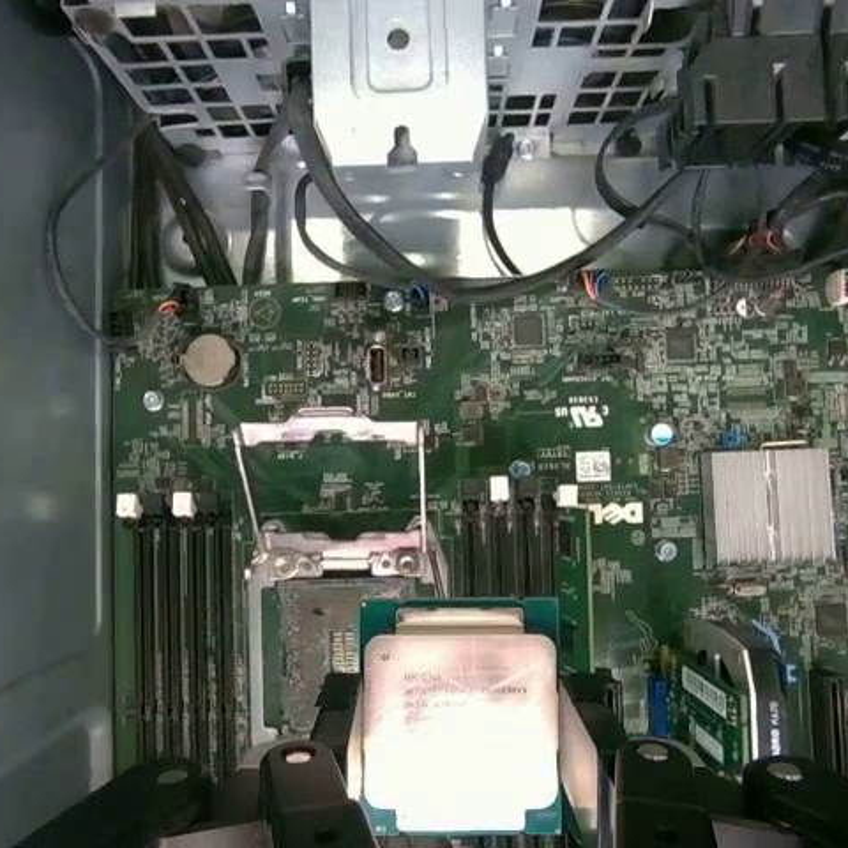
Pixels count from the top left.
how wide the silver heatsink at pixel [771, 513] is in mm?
45 millimetres
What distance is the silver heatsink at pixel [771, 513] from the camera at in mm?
254 millimetres
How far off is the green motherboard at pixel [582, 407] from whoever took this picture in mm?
268 millimetres
